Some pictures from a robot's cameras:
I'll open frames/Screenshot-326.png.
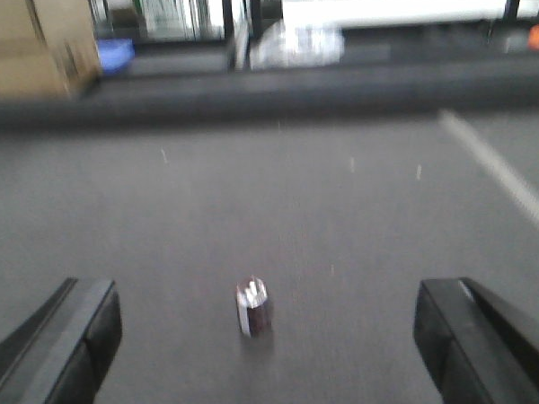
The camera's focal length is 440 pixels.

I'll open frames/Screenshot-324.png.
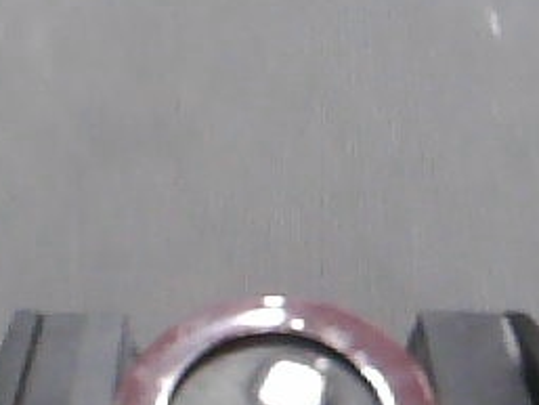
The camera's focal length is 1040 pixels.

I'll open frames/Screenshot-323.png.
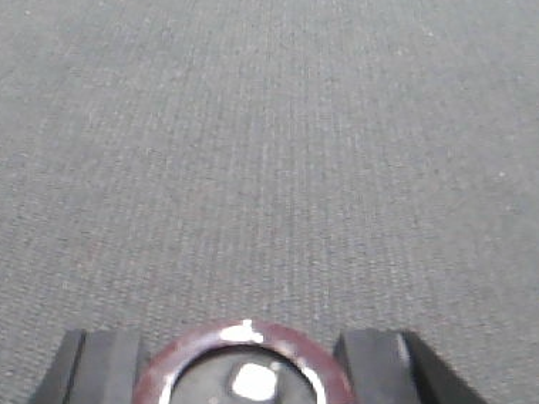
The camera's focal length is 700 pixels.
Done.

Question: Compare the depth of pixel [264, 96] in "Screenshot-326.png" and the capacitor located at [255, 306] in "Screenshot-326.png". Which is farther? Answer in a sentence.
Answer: Of pixel [264, 96] in "Screenshot-326.png" and the capacitor located at [255, 306] in "Screenshot-326.png", the camera is farther from pixel [264, 96] in "Screenshot-326.png".

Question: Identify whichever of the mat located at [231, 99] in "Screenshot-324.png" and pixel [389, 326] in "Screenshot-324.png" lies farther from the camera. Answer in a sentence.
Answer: Between the mat located at [231, 99] in "Screenshot-324.png" and pixel [389, 326] in "Screenshot-324.png", the more distant from the lens is the mat located at [231, 99] in "Screenshot-324.png".

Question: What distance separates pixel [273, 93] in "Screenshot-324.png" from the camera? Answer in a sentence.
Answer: The camera is separated from pixel [273, 93] in "Screenshot-324.png" by 539 millimetres.

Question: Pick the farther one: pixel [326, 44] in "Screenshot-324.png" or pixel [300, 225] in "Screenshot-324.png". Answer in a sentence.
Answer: Comparing how far pixel [326, 44] in "Screenshot-324.png" and pixel [300, 225] in "Screenshot-324.png" are from the camera, the farther is pixel [326, 44] in "Screenshot-324.png".

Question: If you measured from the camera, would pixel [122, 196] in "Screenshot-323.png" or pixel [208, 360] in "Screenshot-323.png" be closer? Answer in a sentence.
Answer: Between pixel [122, 196] in "Screenshot-323.png" and pixel [208, 360] in "Screenshot-323.png", the lens is nearest to pixel [208, 360] in "Screenshot-323.png".

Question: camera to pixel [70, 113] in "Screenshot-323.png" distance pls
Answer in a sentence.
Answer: From the lens, pixel [70, 113] in "Screenshot-323.png" is about 248 millimetres away.

